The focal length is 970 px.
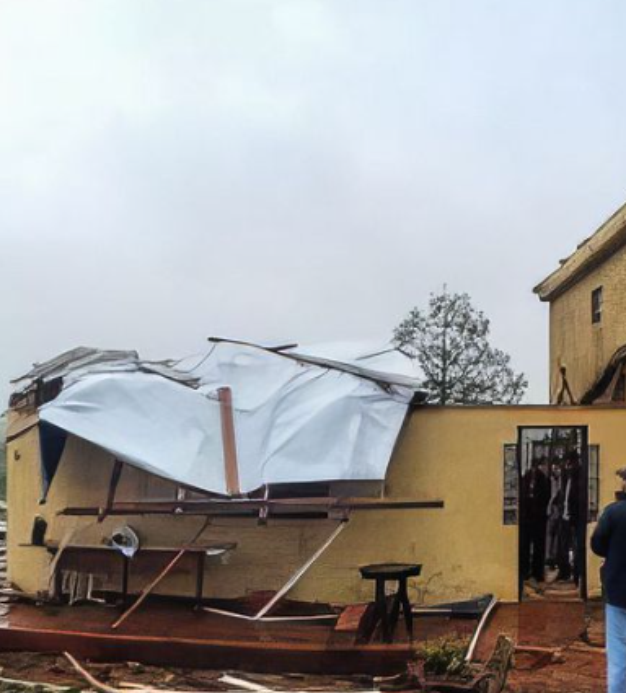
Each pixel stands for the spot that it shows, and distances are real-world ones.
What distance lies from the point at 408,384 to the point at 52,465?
4339mm

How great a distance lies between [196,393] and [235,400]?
1.59 feet

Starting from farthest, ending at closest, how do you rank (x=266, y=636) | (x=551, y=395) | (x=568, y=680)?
1. (x=551, y=395)
2. (x=266, y=636)
3. (x=568, y=680)

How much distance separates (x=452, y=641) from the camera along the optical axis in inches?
351

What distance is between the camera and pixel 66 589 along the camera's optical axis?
11.8 metres

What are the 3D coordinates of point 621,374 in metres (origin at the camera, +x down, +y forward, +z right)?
(0.41, 14.14, 4.54)

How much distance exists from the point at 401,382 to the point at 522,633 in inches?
123

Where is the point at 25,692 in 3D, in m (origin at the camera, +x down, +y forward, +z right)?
(2.77, 7.77, -2.30)

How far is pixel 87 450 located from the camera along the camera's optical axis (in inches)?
468

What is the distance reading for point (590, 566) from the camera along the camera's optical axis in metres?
11.6

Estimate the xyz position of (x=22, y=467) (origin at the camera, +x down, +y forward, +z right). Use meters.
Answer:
(1.63, 13.13, -3.92)

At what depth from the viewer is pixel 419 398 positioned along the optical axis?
11572 millimetres

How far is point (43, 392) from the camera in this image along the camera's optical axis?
12.3 m

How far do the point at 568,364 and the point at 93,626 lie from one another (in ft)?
35.7

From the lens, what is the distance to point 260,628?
10270 mm

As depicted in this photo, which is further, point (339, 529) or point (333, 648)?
point (339, 529)

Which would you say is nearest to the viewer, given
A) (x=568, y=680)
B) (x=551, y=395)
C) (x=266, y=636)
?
(x=568, y=680)

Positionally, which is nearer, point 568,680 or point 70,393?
point 568,680

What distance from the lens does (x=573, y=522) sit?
13.6m

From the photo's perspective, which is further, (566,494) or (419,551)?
(566,494)

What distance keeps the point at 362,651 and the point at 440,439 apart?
3.41m

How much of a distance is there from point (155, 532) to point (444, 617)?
140 inches

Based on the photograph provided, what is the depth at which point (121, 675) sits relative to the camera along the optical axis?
8.62 metres
